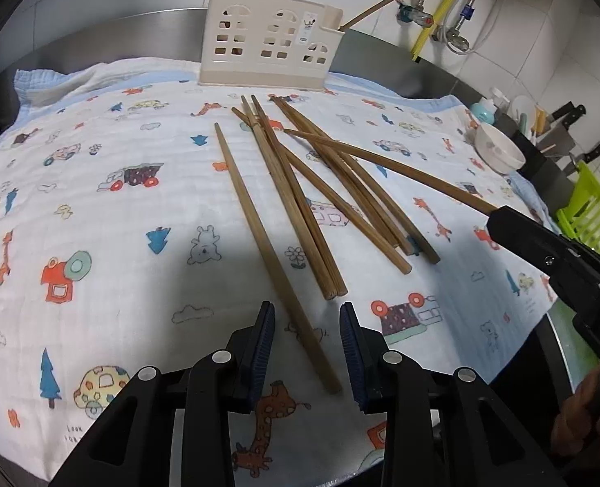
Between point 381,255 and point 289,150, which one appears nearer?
point 381,255

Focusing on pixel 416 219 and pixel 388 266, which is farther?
pixel 416 219

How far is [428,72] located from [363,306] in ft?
2.01

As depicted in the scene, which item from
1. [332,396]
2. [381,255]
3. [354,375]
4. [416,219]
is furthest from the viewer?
[416,219]

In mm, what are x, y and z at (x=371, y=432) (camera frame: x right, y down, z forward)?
(36, 96, 98)

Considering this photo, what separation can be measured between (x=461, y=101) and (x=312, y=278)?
680 mm

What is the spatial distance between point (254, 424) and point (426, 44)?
2.334 ft

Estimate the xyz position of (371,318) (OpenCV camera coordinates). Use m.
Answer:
(0.042, 0.044, 0.139)

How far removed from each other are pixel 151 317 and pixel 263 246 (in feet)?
0.25

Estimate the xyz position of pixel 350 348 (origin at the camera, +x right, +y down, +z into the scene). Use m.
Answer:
(0.020, 0.042, 0.093)

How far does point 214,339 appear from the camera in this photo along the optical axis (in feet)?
0.37

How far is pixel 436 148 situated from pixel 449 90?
1.258ft

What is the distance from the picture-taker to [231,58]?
0.840 ft

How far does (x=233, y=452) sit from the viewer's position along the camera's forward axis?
0.08 meters

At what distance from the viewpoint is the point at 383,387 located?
6.6cm

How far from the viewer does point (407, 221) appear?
19.2cm

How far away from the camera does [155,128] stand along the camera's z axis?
196 mm

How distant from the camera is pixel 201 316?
0.384 feet

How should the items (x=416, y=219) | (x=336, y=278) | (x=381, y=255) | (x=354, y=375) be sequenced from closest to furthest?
(x=354, y=375) < (x=336, y=278) < (x=381, y=255) < (x=416, y=219)

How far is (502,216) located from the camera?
95mm

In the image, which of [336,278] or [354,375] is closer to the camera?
[354,375]

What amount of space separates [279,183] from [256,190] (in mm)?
18

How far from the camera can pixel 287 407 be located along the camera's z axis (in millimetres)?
100
